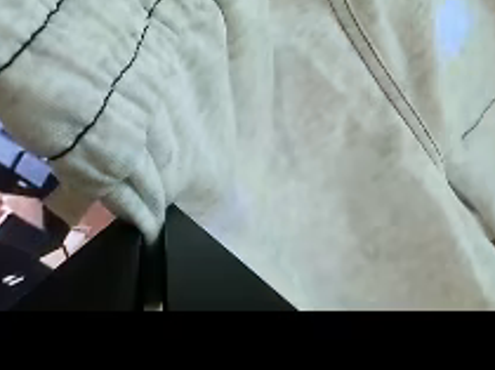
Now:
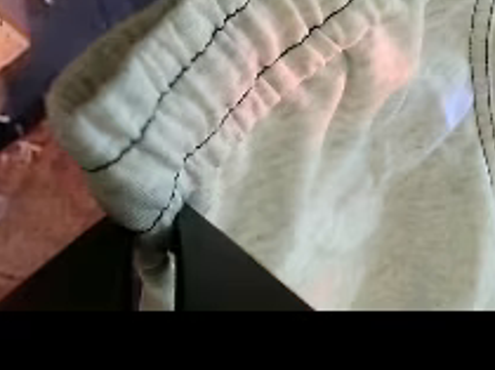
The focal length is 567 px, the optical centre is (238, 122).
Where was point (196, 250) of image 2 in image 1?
on the gripper
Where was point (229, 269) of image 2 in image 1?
on the gripper
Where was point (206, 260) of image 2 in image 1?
on the gripper
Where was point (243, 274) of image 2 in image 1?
on the gripper
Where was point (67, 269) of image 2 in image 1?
on the gripper
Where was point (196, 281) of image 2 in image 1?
on the gripper
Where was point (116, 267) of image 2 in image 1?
on the gripper
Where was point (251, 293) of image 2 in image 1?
on the gripper
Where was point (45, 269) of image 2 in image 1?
on the gripper
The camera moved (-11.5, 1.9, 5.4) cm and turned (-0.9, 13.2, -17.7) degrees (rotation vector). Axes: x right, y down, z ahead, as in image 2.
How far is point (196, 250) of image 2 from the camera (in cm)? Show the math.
Same point in image 1: it moves with the camera, so can't triangulate
Depth ≈ 12.5 cm
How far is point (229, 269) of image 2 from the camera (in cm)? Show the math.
Same point in image 1: it moves with the camera, so can't triangulate
Depth ≈ 11.5 cm
